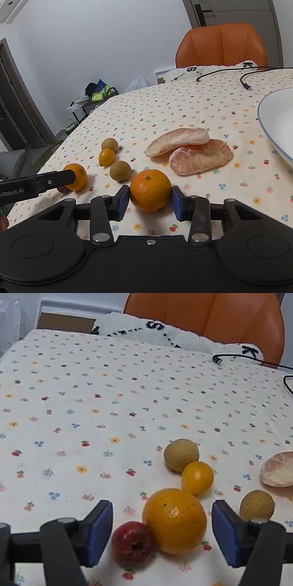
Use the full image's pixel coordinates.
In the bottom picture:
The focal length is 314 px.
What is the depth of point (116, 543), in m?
0.162
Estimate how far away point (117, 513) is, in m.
0.201
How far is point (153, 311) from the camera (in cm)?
86.9
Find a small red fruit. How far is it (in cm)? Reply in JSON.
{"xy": [133, 544], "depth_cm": 16.1}
